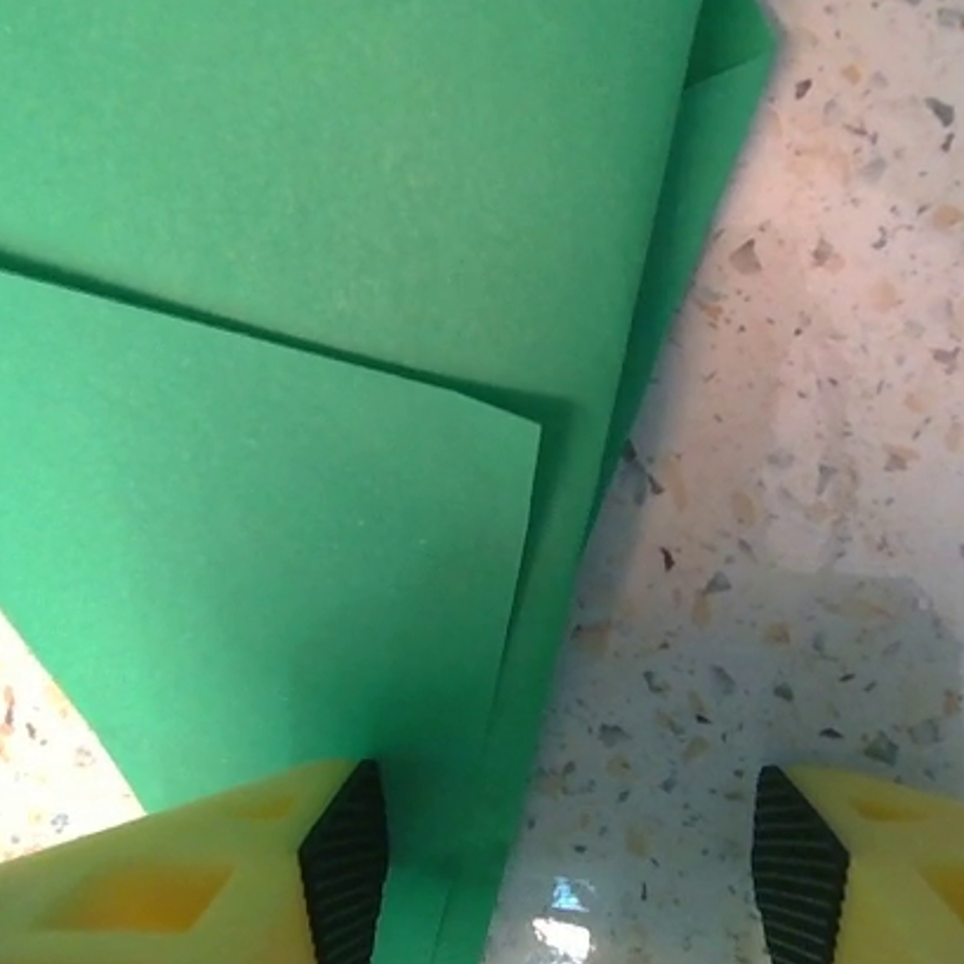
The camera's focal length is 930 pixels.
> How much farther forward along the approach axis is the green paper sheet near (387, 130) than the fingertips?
~1.7 cm
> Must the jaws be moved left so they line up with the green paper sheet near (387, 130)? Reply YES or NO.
YES
